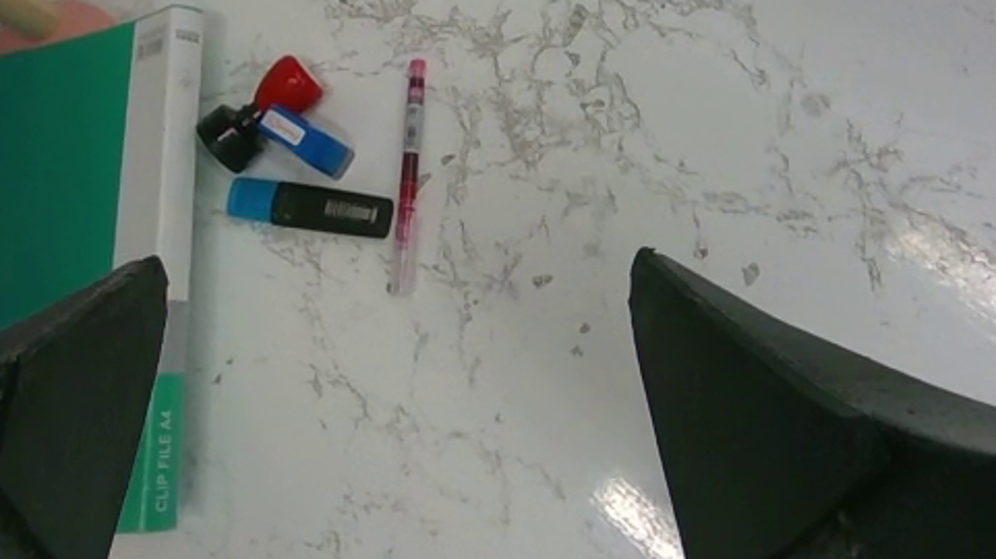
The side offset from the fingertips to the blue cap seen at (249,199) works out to 9 cm to the left.
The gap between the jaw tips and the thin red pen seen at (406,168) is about 32 cm.
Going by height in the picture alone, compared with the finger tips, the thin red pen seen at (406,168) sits higher.
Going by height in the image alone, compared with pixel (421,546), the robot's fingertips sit higher.
